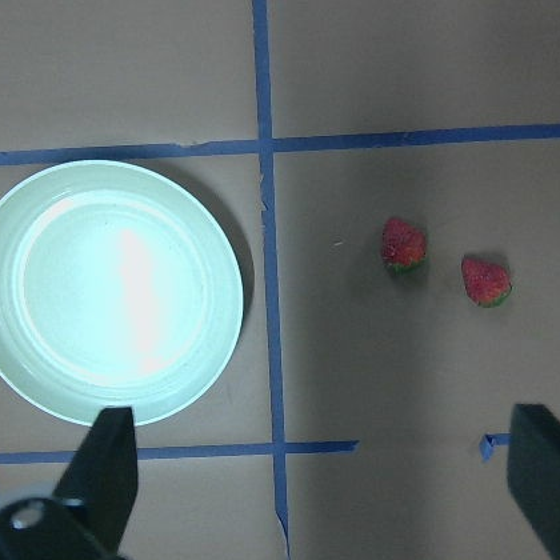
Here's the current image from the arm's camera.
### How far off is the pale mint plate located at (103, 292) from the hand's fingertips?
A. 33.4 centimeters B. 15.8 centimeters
A. 33.4 centimeters

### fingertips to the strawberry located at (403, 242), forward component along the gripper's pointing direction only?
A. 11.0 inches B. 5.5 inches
A. 11.0 inches

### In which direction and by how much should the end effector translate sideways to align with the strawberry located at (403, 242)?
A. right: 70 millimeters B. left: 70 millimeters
A. right: 70 millimeters

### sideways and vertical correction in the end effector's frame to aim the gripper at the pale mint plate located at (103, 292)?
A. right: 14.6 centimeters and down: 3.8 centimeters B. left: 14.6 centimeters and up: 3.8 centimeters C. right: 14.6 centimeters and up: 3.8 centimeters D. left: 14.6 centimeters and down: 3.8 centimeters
D. left: 14.6 centimeters and down: 3.8 centimeters

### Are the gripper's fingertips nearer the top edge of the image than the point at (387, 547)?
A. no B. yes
B. yes

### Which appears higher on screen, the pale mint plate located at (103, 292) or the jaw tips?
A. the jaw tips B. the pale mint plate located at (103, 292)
B. the pale mint plate located at (103, 292)

